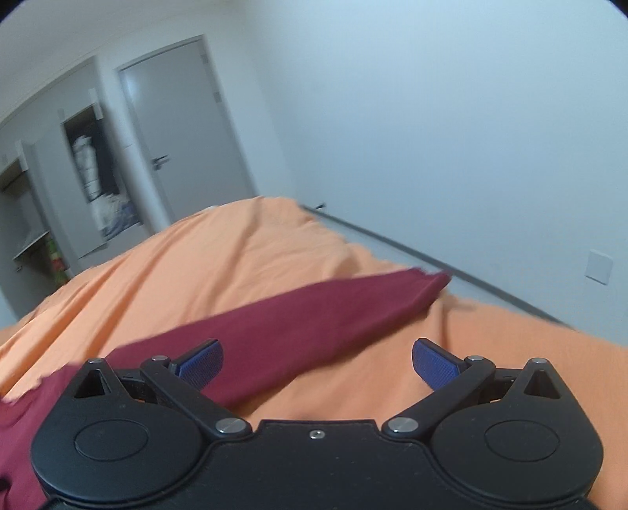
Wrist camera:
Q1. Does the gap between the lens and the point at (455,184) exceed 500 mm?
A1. yes

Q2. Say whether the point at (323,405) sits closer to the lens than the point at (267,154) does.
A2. yes

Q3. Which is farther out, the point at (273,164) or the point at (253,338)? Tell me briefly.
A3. the point at (273,164)

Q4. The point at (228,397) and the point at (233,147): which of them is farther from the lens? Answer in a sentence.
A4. It would be the point at (233,147).

